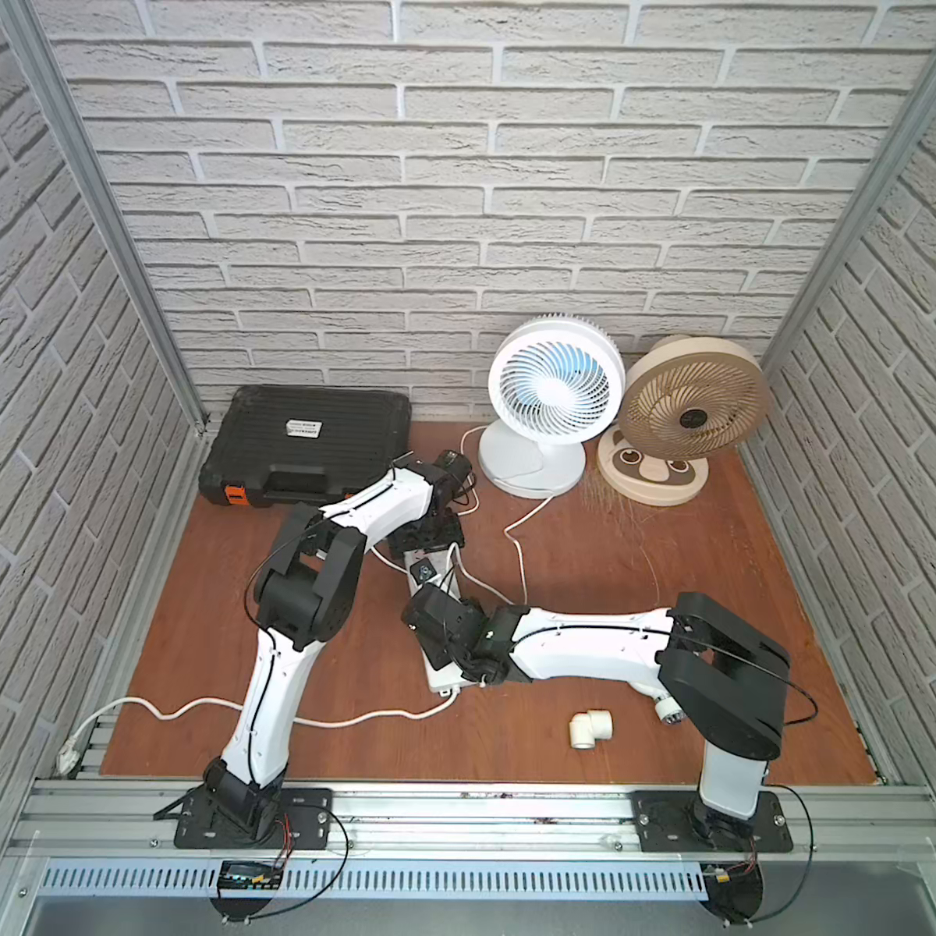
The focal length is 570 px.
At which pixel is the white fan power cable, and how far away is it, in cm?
(516, 520), 105.2 cm
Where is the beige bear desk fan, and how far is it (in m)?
(689, 403), 0.921 m
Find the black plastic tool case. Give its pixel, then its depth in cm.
(275, 447), 108.8 cm
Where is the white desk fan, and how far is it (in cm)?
(555, 384), 90.5 cm
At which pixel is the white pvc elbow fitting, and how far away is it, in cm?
(585, 728), 80.9 cm
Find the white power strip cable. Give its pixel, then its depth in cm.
(66, 758), 82.6 cm
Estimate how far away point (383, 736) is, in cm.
82.4
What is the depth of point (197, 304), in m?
1.054
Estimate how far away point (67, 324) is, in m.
0.825
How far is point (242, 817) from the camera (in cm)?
64.5
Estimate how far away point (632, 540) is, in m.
1.042
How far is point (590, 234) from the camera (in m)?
0.949
